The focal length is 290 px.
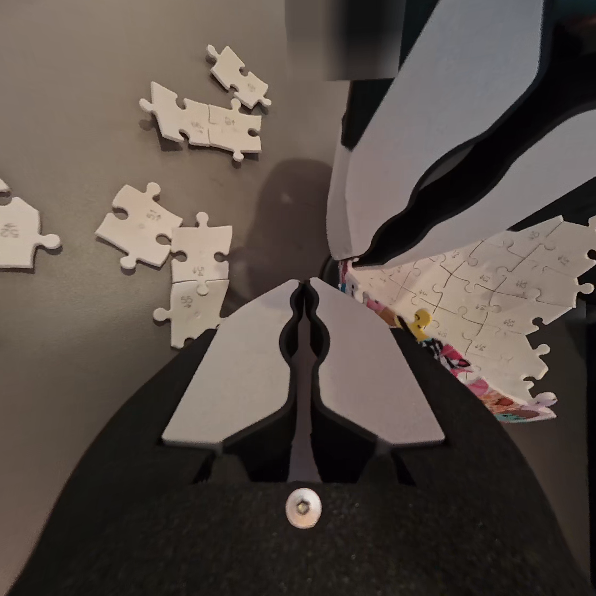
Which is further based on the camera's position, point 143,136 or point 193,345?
point 143,136

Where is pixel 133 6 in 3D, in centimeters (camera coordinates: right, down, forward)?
(-8.4, -14.9, 15.7)

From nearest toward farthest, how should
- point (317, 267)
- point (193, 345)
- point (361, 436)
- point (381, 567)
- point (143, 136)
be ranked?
1. point (381, 567)
2. point (361, 436)
3. point (193, 345)
4. point (143, 136)
5. point (317, 267)

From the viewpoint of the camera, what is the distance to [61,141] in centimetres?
12.7

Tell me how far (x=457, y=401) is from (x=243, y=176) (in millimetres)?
152

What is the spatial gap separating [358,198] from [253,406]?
0.212 ft

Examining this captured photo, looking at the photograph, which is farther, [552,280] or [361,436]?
[552,280]

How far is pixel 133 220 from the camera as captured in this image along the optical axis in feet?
0.432

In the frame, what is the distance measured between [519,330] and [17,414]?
0.770 feet

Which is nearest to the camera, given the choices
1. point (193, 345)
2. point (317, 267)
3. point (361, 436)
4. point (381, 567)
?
point (381, 567)

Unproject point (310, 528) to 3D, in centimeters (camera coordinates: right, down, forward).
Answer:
(0.2, 3.7, 4.6)

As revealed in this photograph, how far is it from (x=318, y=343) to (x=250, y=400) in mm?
37

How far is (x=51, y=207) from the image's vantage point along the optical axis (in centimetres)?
12.0

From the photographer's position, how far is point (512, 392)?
15.2 cm

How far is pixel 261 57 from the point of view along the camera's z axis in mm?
194

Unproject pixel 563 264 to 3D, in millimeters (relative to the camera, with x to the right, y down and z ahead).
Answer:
(146, -18, 156)

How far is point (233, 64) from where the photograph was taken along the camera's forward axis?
0.177 metres

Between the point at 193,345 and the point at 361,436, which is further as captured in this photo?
the point at 193,345

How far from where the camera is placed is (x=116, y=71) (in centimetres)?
14.5

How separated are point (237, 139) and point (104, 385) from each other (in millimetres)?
138

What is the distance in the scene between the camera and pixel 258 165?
174 millimetres

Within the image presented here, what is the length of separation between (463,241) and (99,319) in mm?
139

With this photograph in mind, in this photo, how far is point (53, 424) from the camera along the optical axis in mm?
106
